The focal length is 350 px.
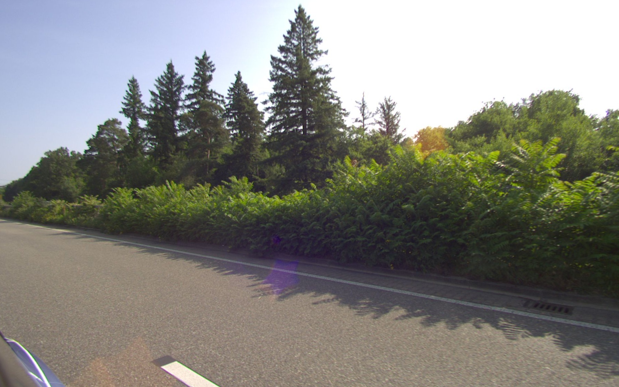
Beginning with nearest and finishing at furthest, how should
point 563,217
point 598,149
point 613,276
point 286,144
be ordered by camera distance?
point 613,276, point 563,217, point 598,149, point 286,144

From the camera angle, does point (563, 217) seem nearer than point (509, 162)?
Yes

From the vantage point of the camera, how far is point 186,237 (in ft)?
38.2

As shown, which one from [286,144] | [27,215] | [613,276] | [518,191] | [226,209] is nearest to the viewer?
[613,276]

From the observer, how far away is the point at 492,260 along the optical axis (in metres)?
5.56

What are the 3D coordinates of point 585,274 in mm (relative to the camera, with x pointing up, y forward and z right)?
(-1160, 5026, 4057)

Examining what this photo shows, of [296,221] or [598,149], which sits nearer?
[296,221]

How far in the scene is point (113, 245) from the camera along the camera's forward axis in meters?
12.6

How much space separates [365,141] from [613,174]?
37959 mm

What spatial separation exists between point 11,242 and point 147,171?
63.8 meters

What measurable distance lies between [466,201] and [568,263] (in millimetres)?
1775

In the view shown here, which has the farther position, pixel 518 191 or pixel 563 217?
pixel 518 191

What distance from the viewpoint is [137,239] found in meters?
14.3

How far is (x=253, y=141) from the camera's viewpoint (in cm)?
5641

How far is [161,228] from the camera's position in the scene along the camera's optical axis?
511 inches

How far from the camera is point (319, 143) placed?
4170cm

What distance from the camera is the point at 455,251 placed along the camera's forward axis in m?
6.26

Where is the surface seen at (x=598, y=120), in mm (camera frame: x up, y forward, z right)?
(6146, 29823, 25097)

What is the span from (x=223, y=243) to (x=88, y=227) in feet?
42.9

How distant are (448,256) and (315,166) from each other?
35910mm

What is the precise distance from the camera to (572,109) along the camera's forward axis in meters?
25.9

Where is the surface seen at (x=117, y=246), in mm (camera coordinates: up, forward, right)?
(-1779, 11945, -6622)

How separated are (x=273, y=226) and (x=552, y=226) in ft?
20.5
